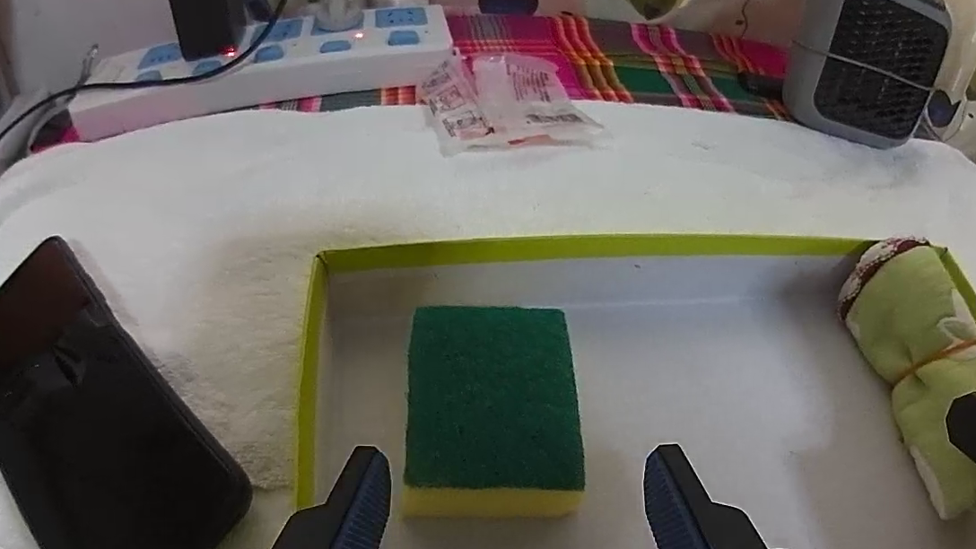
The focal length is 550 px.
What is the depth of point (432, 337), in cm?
15.3
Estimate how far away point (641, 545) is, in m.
0.150
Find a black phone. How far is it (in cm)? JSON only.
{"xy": [86, 423], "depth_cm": 14.1}
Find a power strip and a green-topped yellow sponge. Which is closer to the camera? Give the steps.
Power strip: at (265, 65), depth ≈ 27.5 cm
Green-topped yellow sponge: at (490, 410), depth ≈ 14.2 cm
Compare the depths: 14.2 < 27.5
Closer to the camera: green-topped yellow sponge
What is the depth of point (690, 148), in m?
0.286
